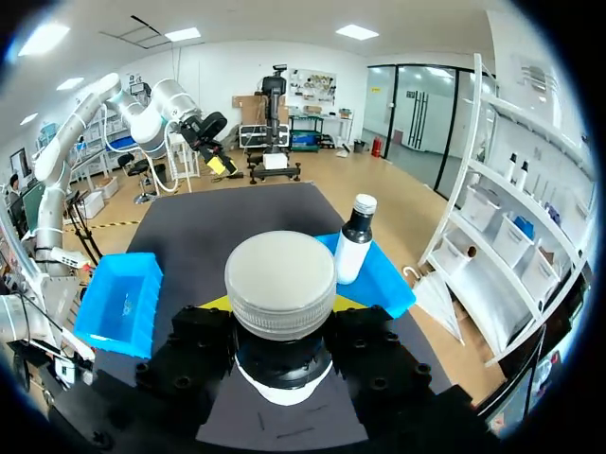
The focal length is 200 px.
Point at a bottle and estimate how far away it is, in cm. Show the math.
Pixel: (356, 234)
Edge pixels: (339, 234), (370, 244)
Apparent size = √((370 - 339)² + (244 - 234)²) = 33 px
Physical size ≈ 6.1 cm
Distance = focal length × physical size / apparent size = 200 × 6.1 / 33 = 37.0 cm
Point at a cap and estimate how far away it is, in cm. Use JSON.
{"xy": [365, 203], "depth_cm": 32.1}
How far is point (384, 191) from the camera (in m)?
2.67
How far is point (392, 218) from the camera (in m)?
2.10
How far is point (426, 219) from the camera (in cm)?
211.8
